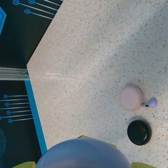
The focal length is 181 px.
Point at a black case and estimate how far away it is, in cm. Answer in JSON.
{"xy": [139, 132], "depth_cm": 33.7}
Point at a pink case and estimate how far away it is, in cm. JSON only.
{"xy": [132, 97], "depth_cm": 35.0}
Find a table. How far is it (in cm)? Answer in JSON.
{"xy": [119, 36], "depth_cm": 38.4}
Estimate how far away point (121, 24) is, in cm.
37.7
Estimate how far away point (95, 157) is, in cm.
8.0
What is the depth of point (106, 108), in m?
0.427
